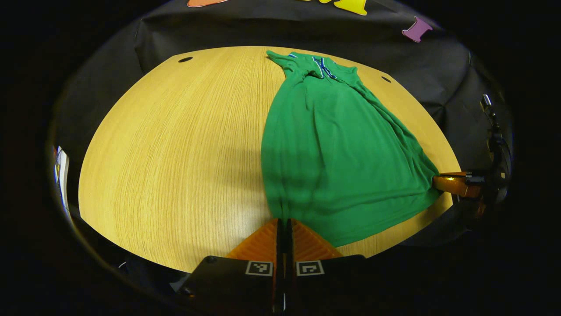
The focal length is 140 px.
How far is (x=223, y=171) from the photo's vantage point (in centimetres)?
14.9

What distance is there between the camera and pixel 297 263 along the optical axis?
0.062 meters

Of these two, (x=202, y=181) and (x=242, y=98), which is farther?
(x=242, y=98)

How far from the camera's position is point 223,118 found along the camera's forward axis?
18.2 cm

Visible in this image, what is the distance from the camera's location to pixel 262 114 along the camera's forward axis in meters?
0.195

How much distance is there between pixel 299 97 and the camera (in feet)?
0.688

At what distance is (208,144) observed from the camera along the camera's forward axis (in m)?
0.160

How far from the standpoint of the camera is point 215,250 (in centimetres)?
10.8

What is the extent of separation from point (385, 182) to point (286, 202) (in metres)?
0.146

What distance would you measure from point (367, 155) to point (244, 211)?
0.182 m

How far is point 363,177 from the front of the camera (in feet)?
0.518

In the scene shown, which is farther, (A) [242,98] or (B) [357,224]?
(A) [242,98]

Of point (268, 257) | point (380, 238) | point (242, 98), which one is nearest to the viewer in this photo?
point (268, 257)

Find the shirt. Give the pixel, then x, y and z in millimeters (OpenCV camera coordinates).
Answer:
[337, 149], at (75, -15, 170)

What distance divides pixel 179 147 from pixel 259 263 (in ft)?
0.567

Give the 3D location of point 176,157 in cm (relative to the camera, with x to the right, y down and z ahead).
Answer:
(-13.1, -0.3, 14.4)

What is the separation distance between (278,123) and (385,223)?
0.719ft

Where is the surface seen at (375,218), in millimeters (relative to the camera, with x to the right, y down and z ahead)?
(126, 88, 136)
